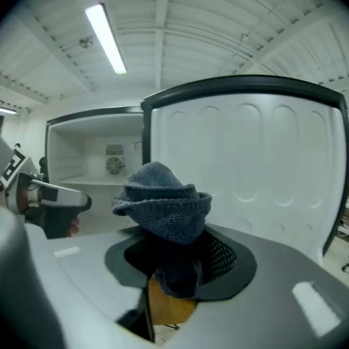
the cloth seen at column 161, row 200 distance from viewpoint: 69 millimeters
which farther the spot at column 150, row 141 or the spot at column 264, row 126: the spot at column 150, row 141
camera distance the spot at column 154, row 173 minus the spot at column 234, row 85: -23 millimeters
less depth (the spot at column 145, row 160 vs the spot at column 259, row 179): the spot at column 259, row 179
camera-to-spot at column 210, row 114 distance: 147 millimeters
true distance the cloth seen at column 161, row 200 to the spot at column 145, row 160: 166 millimeters
